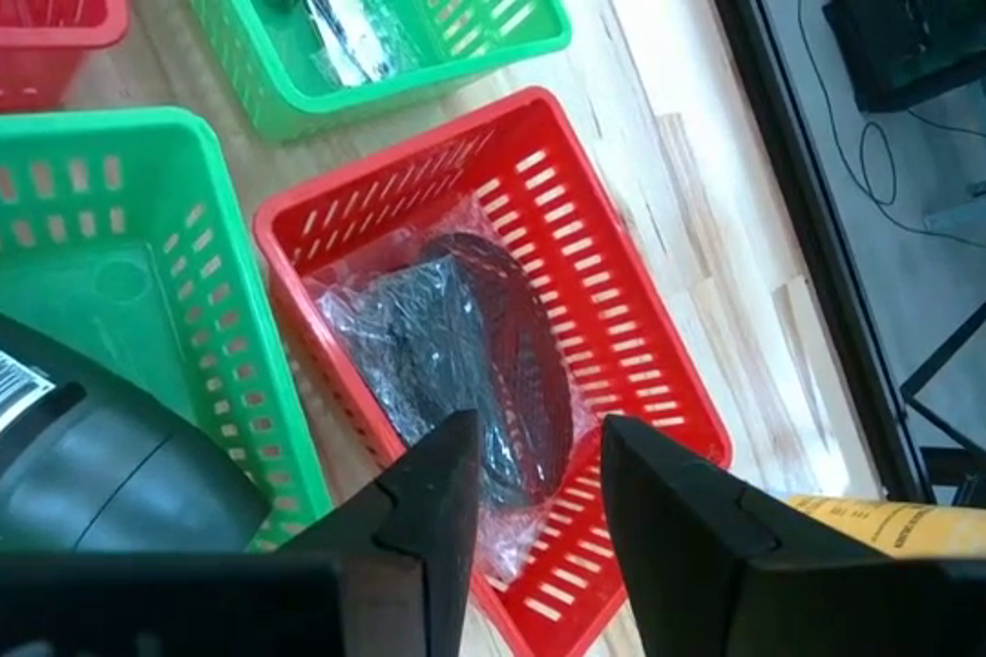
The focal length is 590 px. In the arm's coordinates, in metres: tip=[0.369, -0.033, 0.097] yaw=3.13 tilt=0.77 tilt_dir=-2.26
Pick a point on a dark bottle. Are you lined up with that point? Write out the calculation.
Dark bottle: at (52, 462)
Where the gripper would land if it went straight down: (349, 445)
Gap right in the image ≈ -0.080 m
Gap up in the image ≈ -0.006 m
Image right, in the arm's axes = (cos(yaw), sin(yaw)) = (cos(3.13), sin(3.13)) = (-1.000, 0.012)
Image up, in the arm's axes = (-sin(yaw), cos(yaw)) = (-0.012, -1.000)
Move = gap right × image right + gap up × image up = -0.080 × (-1.000, 0.012) + (-0.006) × (-0.012, -1.000) = (0.080, 0.005) m
New position = tip + move = (0.369, -0.033) + (0.080, 0.005) = (0.449, -0.028) m
Distance to move = √(0.080² + 0.005²) = 0.080 m
Lined up (within 0.02 m)? 0.080 ≥ 0.02, so no
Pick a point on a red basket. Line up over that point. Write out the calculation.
Red basket: at (503, 156)
Where the gripper would land if it went straight down: (349, 445)
Gap right in the image ≈ 0.040 m
Gap up in the image ≈ 0.102 m
Image right, in the arm's axes = (cos(yaw), sin(yaw)) = (cos(3.13), sin(3.13)) = (-1.000, 0.012)
Image up, in the arm's axes = (-sin(yaw), cos(yaw)) = (-0.012, -1.000)
Move = gap right × image right + gap up × image up = 0.040 × (-1.000, 0.012) + 0.102 × (-0.012, -1.000) = (-0.041, -0.102) m
New position = tip + move = (0.369, -0.033) + (-0.041, -0.102) = (0.328, -0.135) m
Distance to move = √((-0.041)² + (-0.102)²) = 0.110 m
Lined up before the move (within 0.02 m)? 0.110 ≥ 0.02, so no
